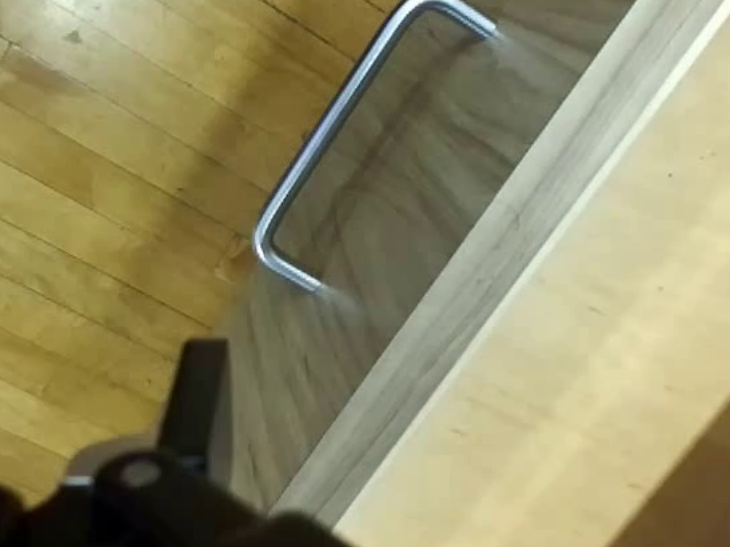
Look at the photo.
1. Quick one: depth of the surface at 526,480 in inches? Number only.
16.6
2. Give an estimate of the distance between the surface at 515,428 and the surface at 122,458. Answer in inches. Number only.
12.2
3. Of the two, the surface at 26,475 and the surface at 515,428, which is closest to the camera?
surface at 515,428
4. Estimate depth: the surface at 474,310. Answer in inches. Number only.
9.9
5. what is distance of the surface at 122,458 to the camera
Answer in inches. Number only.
4.6
